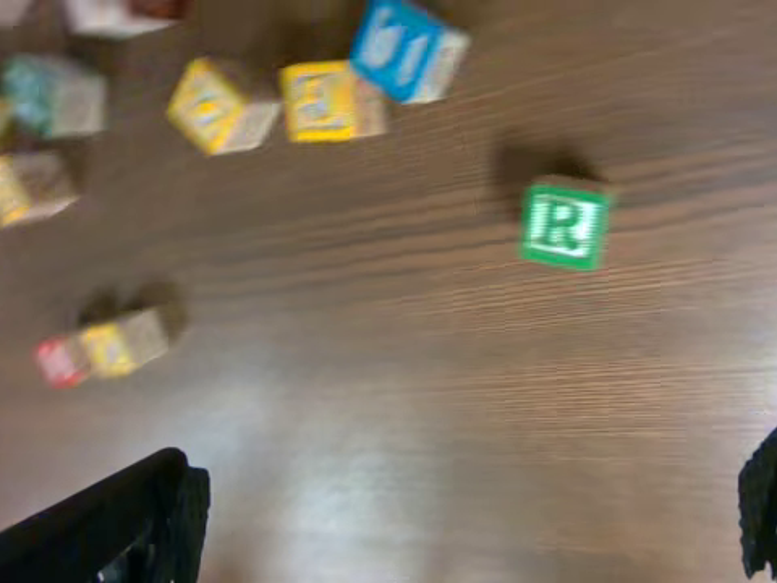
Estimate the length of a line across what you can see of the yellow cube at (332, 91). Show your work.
Physical size ≈ 3.1 cm
Opposite edges: (330, 62), (337, 140)
Size in the image = √((337 − 330)² + (140 − 62)²) = 78 px
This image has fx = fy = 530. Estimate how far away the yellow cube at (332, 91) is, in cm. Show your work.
Distance from the camera = focal length × physical size ÷ size in the image = 530 × 3.1 ÷ 78 = 21.1 cm
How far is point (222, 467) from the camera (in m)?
0.369
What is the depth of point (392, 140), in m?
0.249
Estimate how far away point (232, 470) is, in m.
0.367
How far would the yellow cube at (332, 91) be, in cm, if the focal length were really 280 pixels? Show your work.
Distance from the camera = focal length × physical size ÷ size in the image = 280 × 3.1 ÷ 78 = 11.1 cm
